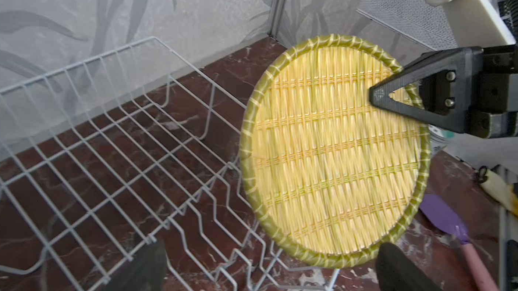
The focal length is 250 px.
### Give the along-axis distance from the fingertip plane to the dish rack at 96,153.
27.8 cm

### What's the lateral misalignment of the yellow woven round plate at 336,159 relative to the jaws?
right by 5.8 cm

### The yellow woven round plate — how far ahead of the fingertips along the approach axis?
11.5 cm

### How far do I need to slide sideways to line up with the dish rack at 96,153?
left by 28.8 cm

